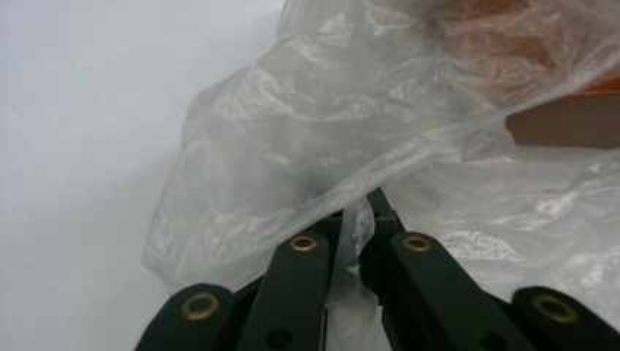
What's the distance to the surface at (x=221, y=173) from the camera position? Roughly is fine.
0.11 metres
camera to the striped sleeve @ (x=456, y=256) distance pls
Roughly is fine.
Not visible
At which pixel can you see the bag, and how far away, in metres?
(x=293, y=132), 0.11 metres
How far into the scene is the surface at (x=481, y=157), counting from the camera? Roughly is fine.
0.13 metres
